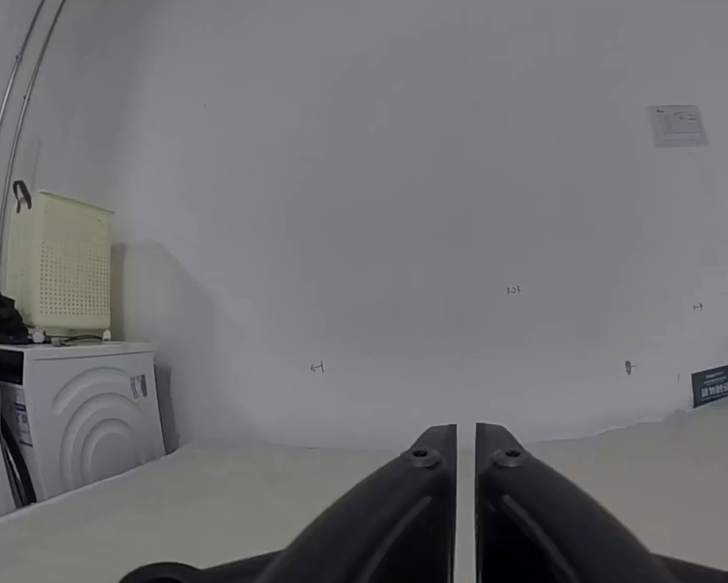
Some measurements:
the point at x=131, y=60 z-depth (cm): 177
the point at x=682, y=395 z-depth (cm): 103
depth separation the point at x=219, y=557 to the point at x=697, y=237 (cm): 44
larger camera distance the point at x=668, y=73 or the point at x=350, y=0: point at x=350, y=0
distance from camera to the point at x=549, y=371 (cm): 116
